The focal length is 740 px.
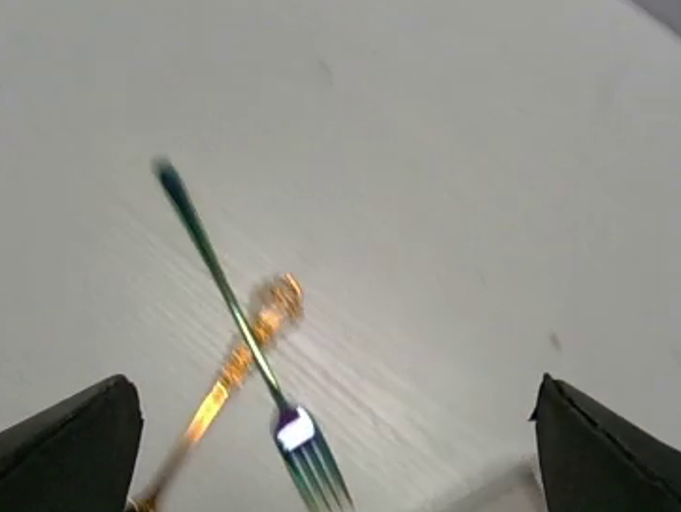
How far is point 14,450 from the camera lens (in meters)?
0.10

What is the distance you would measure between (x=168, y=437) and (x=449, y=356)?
156 millimetres

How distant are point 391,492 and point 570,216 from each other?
19.2cm

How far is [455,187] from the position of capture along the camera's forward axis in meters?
0.43

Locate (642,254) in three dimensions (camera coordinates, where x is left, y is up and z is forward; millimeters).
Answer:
(-179, 1, 432)

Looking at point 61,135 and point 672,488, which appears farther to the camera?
point 61,135

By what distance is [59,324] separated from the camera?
1.279 feet

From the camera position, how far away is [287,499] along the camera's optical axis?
374 millimetres

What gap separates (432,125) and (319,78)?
0.07m

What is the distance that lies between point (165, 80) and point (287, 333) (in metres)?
0.16

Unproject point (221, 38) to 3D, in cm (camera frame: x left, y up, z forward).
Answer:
(6.9, 12.7, 44.7)

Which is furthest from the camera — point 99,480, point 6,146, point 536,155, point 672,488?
point 536,155

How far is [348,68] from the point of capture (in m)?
0.45

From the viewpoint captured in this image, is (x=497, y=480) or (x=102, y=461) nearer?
(x=102, y=461)

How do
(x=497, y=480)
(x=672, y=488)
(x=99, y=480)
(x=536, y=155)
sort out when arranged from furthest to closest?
(x=536, y=155)
(x=497, y=480)
(x=99, y=480)
(x=672, y=488)

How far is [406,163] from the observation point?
43.5 centimetres

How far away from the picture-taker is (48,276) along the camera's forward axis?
0.40 meters

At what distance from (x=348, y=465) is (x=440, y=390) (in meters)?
0.07

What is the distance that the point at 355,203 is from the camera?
42.5 cm

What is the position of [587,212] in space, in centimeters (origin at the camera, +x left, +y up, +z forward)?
(-14.7, 2.6, 43.7)

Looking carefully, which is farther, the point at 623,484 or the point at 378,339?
the point at 378,339

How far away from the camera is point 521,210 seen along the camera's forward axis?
0.43 meters

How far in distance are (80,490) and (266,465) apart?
27.2 centimetres
